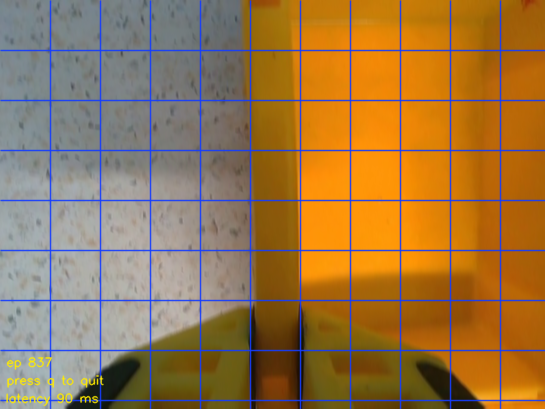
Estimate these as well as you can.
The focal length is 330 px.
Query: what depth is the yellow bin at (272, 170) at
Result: It's about 2.8 in away.
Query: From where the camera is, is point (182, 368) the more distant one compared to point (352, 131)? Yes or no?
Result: no
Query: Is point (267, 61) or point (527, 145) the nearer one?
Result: That's point (267, 61).
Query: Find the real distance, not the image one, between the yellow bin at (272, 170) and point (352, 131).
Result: That's roughly 3.4 in.
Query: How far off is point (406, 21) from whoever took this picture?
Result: Estimated at 5.5 in.
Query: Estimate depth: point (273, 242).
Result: Estimated at 2.9 in.
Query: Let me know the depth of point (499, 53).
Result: Somewhere near 5.4 in.
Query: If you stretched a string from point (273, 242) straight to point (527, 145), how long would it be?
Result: The distance is about 4.7 in.
